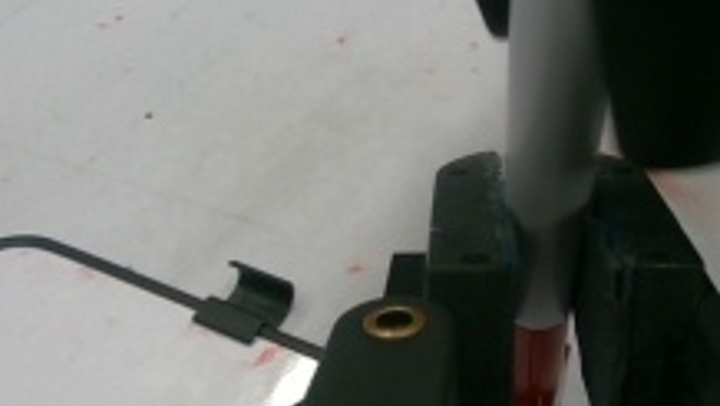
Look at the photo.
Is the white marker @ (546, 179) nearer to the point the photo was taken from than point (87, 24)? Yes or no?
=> Yes
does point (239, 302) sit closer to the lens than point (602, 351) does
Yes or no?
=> No
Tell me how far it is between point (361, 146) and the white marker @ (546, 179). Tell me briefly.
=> 0.138 m or so.
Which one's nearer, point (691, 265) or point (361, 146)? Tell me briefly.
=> It's point (691, 265).
